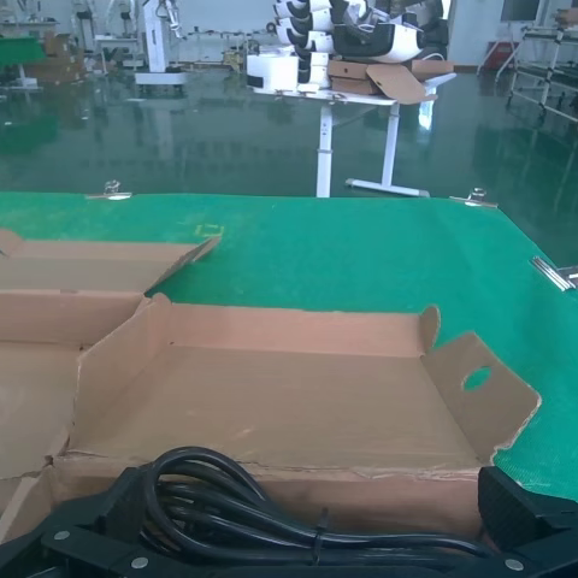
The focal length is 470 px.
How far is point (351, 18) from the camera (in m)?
1.516
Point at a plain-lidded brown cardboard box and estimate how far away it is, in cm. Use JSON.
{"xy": [352, 418], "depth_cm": 31.1}
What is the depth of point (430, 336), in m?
0.395
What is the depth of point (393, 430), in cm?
29.9
